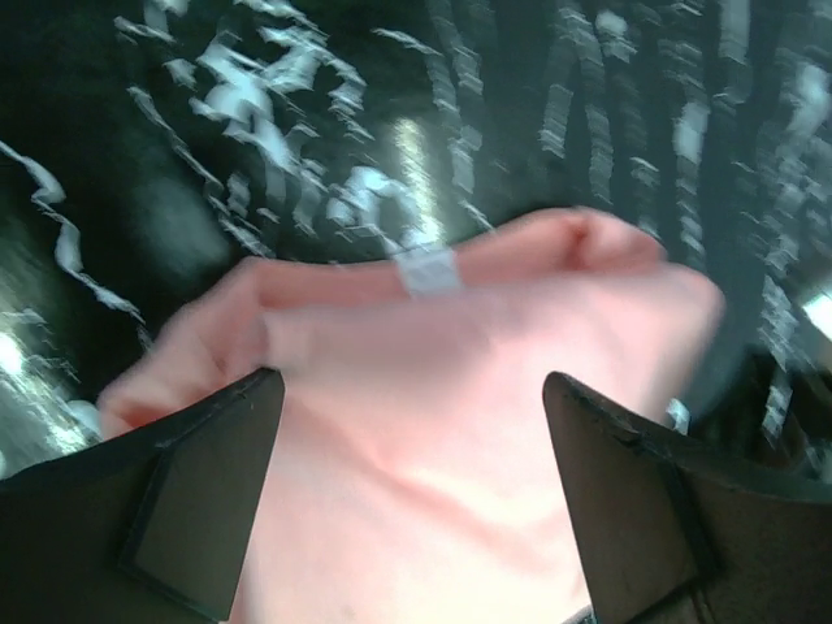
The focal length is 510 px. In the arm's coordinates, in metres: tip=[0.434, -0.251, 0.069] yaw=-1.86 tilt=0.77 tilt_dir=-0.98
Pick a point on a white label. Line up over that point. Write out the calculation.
White label: at (429, 272)
Where the gripper would land: (396, 371)
Gap right in the picture ≈ 0.039 m
Gap up in the picture ≈ 0.019 m
Picture right, in the arm's axes = (cos(yaw), sin(yaw)) = (cos(-1.86), sin(-1.86)) = (-0.285, -0.958)
Picture up, in the arm's axes = (-sin(yaw), cos(yaw)) = (0.958, -0.285)
Move = gap right × picture right + gap up × picture up = 0.039 × (-0.285, -0.958) + 0.019 × (0.958, -0.285) = (0.007, -0.043) m
Goal = tip + move = (0.434, -0.251) + (0.007, -0.043) = (0.441, -0.294) m
Length of the move = √(0.007² + (-0.043)²) = 0.044 m
Lined up before the move (within 0.02 m)? 0.044 ≥ 0.02, so no
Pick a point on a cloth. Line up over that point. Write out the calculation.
Cloth: at (414, 506)
Where the gripper would land: (396, 371)
Gap right in the picture ≈ 0.009 m
Gap up in the picture ≈ -0.055 m
Picture right, in the arm's axes = (cos(yaw), sin(yaw)) = (cos(-1.86), sin(-1.86)) = (-0.285, -0.958)
Picture up, in the arm's axes = (-sin(yaw), cos(yaw)) = (0.958, -0.285)
Move = gap right × picture right + gap up × picture up = 0.009 × (-0.285, -0.958) + (-0.055) × (0.958, -0.285) = (-0.055, 0.007) m
Goal = tip + move = (0.434, -0.251) + (-0.055, 0.007) = (0.379, -0.244) m
Length of the move = √((-0.055)² + 0.007²) = 0.055 m
Lined up before the move (within 0.02 m)? 0.055 ≥ 0.02, so no
